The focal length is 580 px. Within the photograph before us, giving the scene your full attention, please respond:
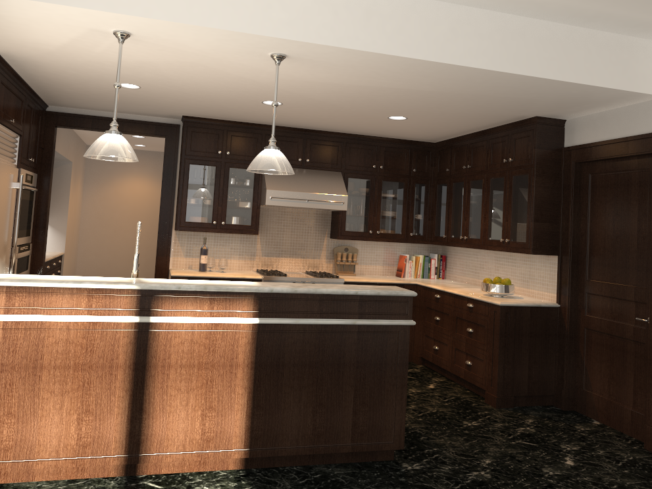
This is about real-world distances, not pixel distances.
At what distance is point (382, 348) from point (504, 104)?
241cm

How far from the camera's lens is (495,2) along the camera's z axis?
3.65m

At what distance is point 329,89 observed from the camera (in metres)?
4.62

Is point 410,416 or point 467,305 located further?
point 467,305

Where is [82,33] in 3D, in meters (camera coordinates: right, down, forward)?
(-1.52, -1.32, 3.52)

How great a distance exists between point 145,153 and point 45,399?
7.15 m

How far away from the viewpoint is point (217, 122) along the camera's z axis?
20.8 ft

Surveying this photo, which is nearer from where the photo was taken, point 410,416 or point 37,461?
point 37,461

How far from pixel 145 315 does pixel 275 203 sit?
122 inches

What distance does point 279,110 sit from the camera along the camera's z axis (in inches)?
221

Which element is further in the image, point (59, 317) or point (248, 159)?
point (248, 159)

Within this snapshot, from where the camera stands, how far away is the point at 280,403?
11.8 feet

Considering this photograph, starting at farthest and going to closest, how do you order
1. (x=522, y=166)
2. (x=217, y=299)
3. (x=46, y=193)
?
(x=46, y=193) → (x=522, y=166) → (x=217, y=299)

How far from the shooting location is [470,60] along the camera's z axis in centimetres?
377

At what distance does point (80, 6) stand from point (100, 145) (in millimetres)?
779

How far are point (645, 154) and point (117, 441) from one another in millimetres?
4197

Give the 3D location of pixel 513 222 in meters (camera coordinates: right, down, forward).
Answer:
(1.78, -0.21, 5.53)

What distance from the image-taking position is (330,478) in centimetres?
356

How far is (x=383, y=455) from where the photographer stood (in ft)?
12.7

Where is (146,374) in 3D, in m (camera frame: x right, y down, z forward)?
(-1.01, 0.73, 3.36)

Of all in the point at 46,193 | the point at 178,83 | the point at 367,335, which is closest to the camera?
the point at 367,335

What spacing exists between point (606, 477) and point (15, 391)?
3556mm

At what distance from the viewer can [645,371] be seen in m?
4.52
